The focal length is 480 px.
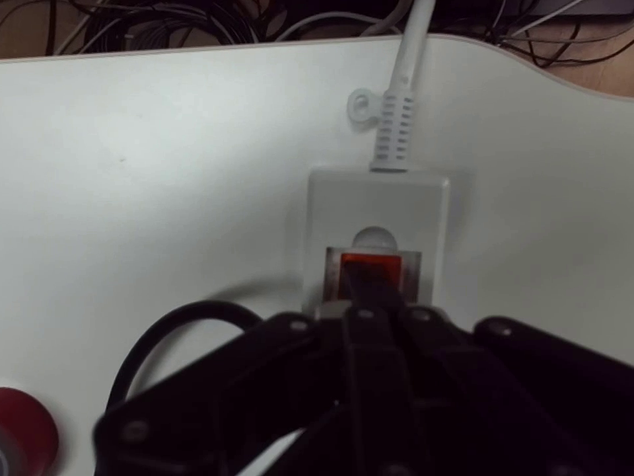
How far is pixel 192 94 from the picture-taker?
0.199 meters

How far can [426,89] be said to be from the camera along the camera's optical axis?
7.82 inches

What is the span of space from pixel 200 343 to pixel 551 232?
158 millimetres

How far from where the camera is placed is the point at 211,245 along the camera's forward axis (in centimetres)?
21.0

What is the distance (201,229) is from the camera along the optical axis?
0.686ft

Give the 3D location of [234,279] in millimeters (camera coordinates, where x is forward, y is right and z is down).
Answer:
(213, -37, 18)

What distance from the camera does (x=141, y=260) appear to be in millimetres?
212

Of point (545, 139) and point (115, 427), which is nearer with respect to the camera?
point (115, 427)

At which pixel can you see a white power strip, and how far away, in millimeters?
[378,201], 169 millimeters

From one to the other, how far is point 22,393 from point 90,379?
1.41 inches

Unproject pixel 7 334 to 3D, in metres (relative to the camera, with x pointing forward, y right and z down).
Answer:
(0.219, -0.147, 0.046)

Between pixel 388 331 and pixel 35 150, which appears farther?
pixel 35 150

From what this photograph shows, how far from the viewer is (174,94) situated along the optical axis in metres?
0.199

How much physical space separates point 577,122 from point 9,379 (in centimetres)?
27.7

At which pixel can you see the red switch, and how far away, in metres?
[372,258], 0.172 metres

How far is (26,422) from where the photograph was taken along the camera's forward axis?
215mm

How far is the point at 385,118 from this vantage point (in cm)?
18.4

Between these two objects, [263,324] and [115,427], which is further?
[263,324]

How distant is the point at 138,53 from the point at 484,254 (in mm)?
167
